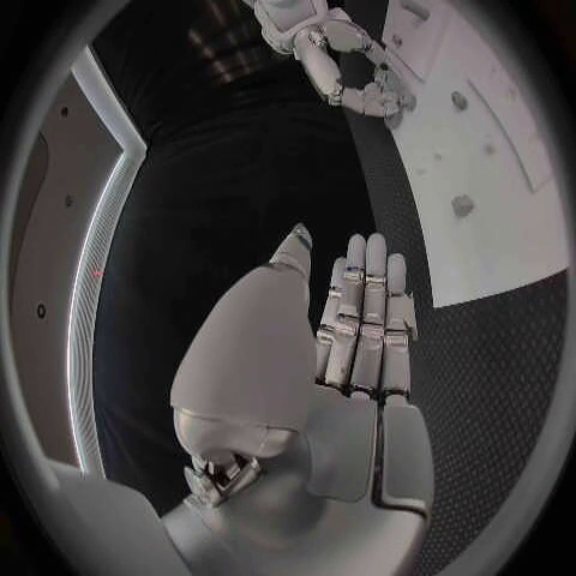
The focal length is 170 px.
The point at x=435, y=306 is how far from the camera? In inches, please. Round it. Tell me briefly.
6 in from the camera.
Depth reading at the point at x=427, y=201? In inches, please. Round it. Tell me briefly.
Its depth is about 6 in.
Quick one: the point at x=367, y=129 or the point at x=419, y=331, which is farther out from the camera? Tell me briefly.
Farther: the point at x=367, y=129
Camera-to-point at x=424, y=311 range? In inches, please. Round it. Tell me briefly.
Somewhere near 7 in.
